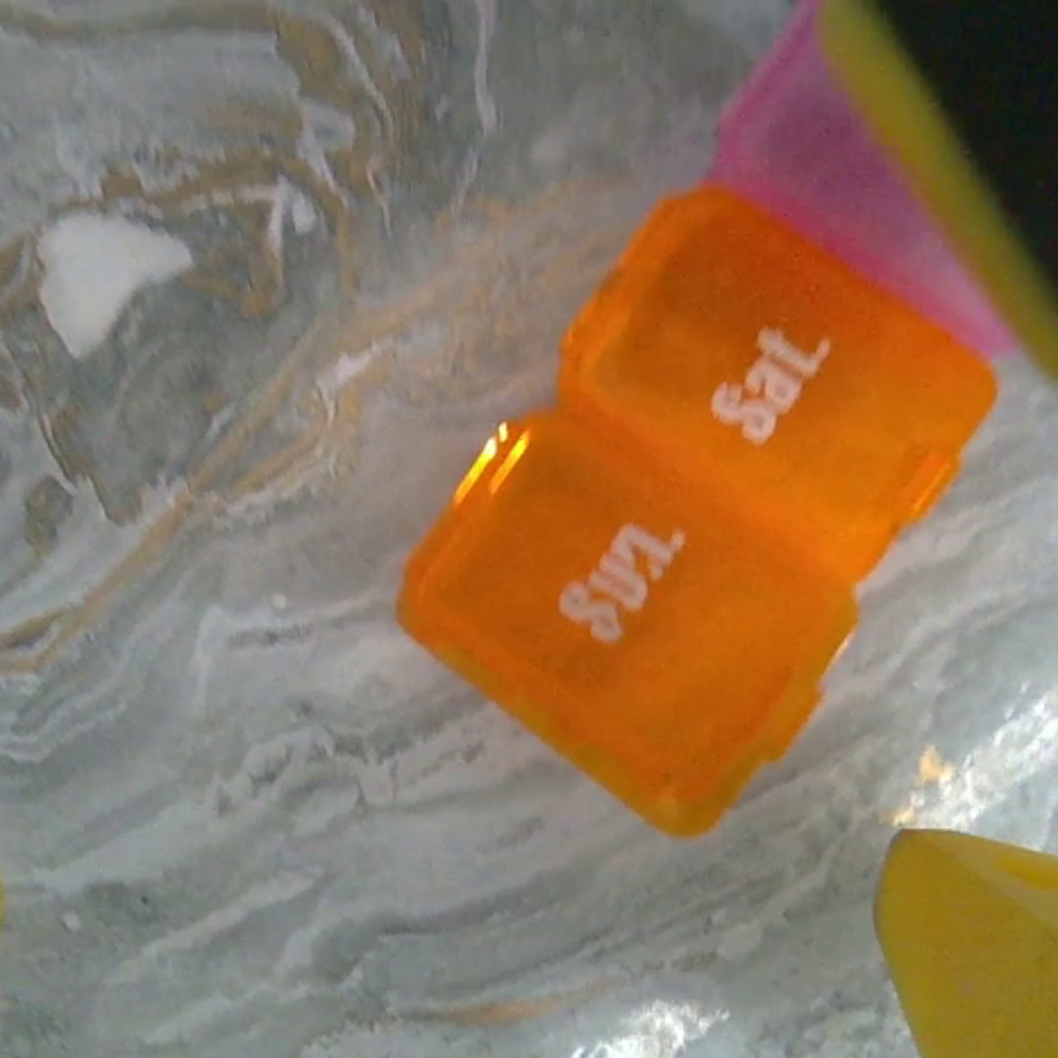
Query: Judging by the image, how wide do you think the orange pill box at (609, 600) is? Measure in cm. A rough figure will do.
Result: I'd put it at 3cm.
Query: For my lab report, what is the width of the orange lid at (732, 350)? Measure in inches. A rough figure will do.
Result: Roughly 1in.
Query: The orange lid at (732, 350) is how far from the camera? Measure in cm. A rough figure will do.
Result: 9cm from the camera.
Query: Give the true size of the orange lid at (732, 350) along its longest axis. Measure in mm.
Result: 41mm end to end.
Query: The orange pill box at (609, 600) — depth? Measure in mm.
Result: About 93mm from the camera.
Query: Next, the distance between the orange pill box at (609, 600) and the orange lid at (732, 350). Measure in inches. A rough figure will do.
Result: Just about 1in.
